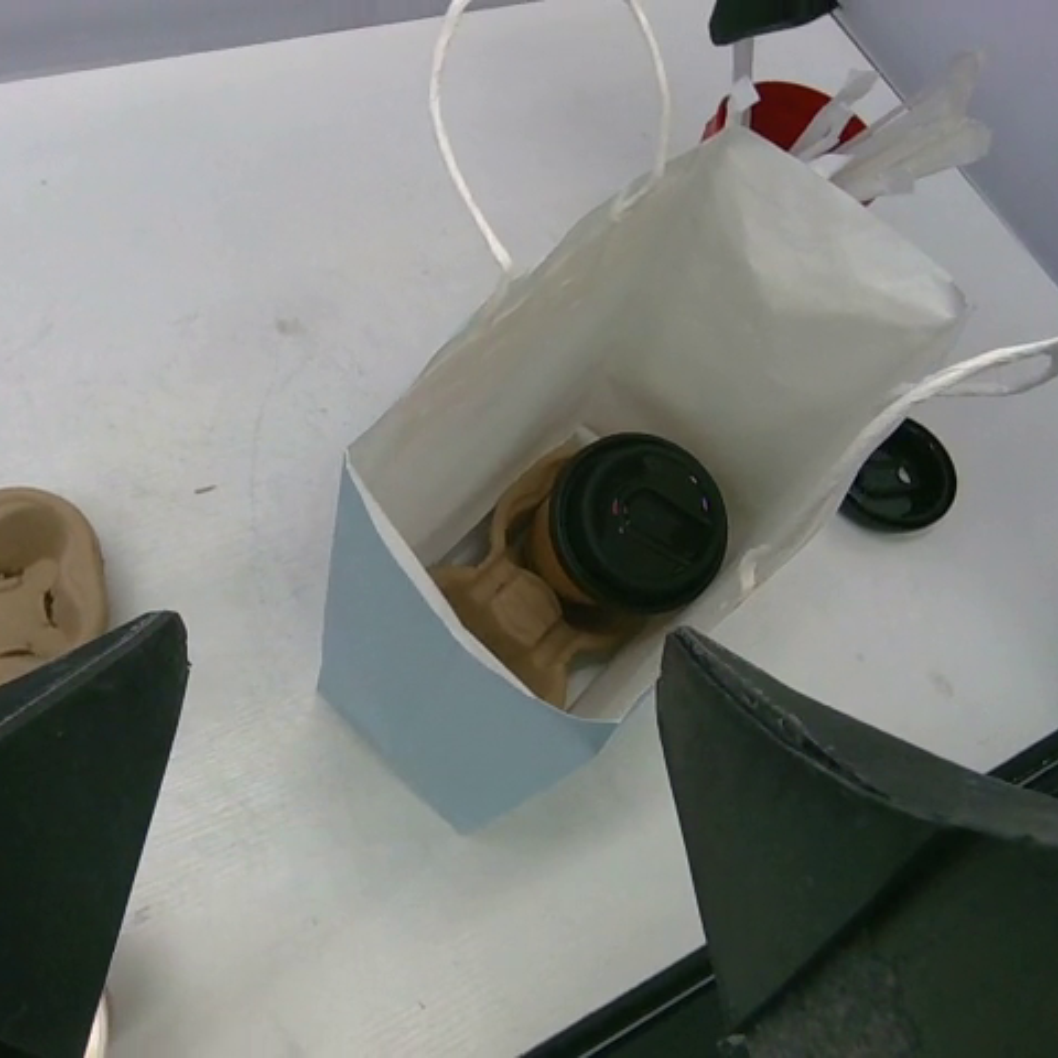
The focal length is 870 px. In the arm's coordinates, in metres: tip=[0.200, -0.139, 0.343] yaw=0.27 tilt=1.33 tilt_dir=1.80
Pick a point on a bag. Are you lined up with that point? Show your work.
Bag: at (732, 314)
Where the gripper would land if lowered vertically: (321, 841)
Gap right in the image ≈ 0.150 m
Gap up in the image ≈ 0.199 m
Image right, in the arm's axes = (cos(yaw), sin(yaw)) = (cos(0.27), sin(0.27)) = (0.964, 0.267)
Image up, in the arm's axes = (-sin(yaw), cos(yaw)) = (-0.267, 0.964)
Move = gap right · image right + gap up · image up = 0.150 · (0.964, 0.267) + 0.199 · (-0.267, 0.964) = (0.091, 0.232) m
Target = tip + move = (0.200, -0.139) + (0.091, 0.232) = (0.291, 0.093) m
Distance to move = √(0.091² + 0.232²) = 0.249 m
Lined up (within 0.02 m)? 0.249 ≥ 0.02, so no
